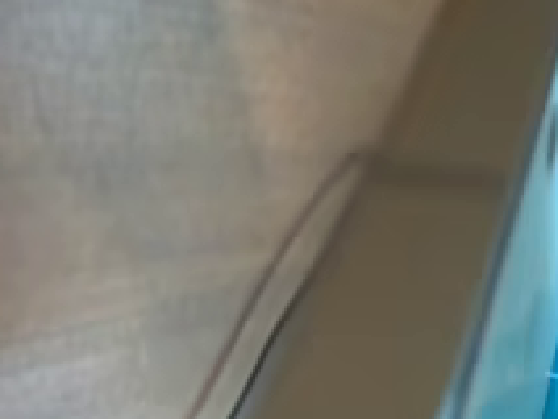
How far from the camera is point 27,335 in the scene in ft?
0.945

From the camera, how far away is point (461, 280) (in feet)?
0.209

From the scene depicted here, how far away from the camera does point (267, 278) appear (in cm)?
37.5

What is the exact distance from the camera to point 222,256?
0.346m

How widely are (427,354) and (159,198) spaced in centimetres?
24.9

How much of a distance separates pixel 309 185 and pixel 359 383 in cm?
31.0

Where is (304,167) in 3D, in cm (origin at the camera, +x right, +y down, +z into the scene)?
(1.1, -1.8, 36.2)

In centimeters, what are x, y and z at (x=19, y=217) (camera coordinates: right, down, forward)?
(-7.0, 0.1, 26.4)

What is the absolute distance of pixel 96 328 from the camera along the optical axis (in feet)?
1.017

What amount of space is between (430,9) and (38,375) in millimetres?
218

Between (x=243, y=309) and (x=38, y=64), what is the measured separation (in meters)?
0.159

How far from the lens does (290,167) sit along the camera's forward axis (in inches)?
13.92

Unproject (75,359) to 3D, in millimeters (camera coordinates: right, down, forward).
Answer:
(-64, 48, 309)

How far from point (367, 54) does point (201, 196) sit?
96 mm

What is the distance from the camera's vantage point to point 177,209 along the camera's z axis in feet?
1.030

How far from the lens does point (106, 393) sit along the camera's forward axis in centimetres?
32.9

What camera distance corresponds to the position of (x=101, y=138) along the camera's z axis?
10.76 inches
